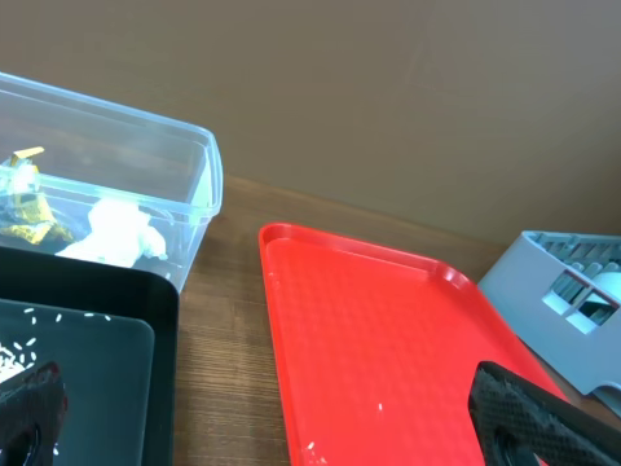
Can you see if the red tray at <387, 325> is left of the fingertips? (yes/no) no
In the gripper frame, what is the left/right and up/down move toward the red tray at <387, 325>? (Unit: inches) Go 4.6 in to the right and 7.9 in down.
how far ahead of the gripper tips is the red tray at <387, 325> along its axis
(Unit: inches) 10.8 in in the pointing direction.
